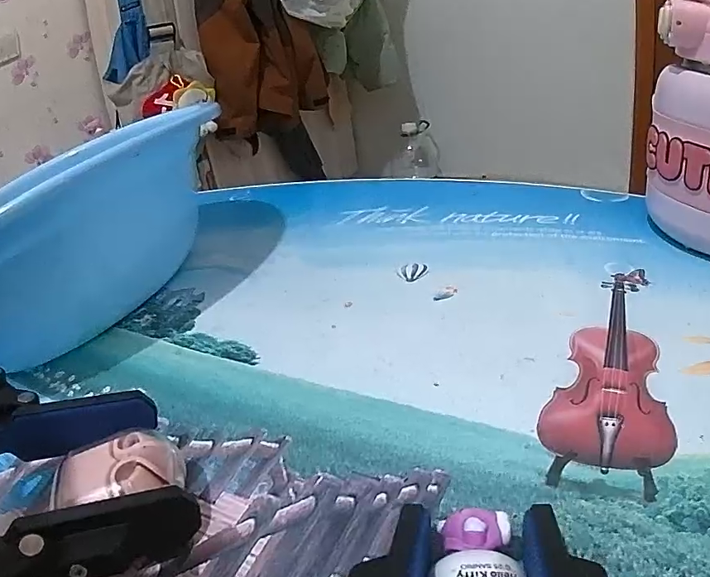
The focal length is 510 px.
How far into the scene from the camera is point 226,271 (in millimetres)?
301

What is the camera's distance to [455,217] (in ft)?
1.016

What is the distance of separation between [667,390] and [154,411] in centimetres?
17.9

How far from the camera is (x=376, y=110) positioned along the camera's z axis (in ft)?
5.800

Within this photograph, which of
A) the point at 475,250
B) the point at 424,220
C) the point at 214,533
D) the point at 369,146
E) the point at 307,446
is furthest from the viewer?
the point at 369,146

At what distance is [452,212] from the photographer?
0.316 m

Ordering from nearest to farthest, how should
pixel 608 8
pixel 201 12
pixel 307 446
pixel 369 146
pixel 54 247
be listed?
pixel 307 446 → pixel 54 247 → pixel 201 12 → pixel 608 8 → pixel 369 146

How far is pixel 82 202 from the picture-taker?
0.698ft

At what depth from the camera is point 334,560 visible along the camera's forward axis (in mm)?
121

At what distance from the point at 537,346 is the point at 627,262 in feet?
0.294

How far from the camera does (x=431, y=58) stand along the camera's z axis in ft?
5.144

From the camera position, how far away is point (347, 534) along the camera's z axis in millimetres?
128

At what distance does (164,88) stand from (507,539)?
123.1 cm

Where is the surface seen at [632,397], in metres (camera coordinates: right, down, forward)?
(0.093, 0.035, 0.149)

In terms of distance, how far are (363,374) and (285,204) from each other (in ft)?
0.768

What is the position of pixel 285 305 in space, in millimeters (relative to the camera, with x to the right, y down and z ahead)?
(-34, 8, 248)

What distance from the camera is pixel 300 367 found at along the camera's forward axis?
201mm

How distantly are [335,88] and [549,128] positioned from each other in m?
0.690

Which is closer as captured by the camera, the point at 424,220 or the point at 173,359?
the point at 173,359

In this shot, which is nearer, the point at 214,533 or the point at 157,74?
the point at 214,533

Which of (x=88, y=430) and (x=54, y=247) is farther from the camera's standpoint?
(x=54, y=247)

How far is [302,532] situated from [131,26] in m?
1.334

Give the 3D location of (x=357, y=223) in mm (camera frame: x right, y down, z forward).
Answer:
(0, -42, 327)
